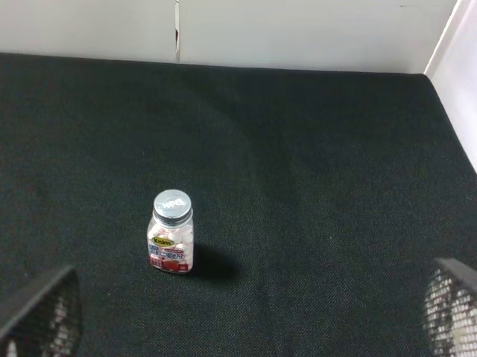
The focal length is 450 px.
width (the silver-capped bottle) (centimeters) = 3.9
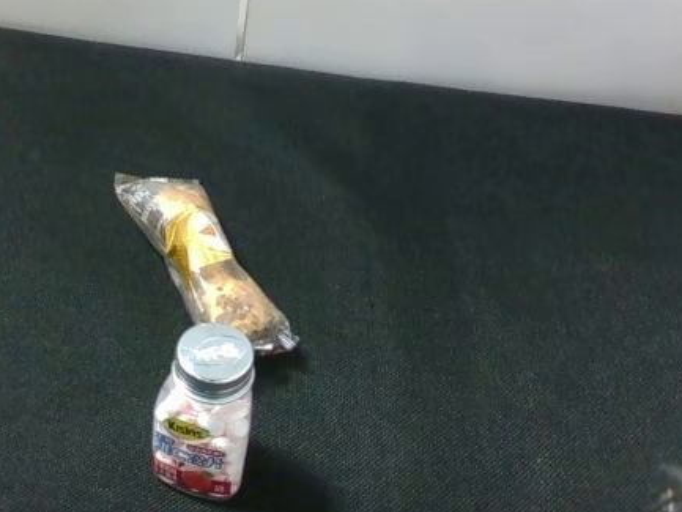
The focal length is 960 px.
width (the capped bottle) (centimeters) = 4.1
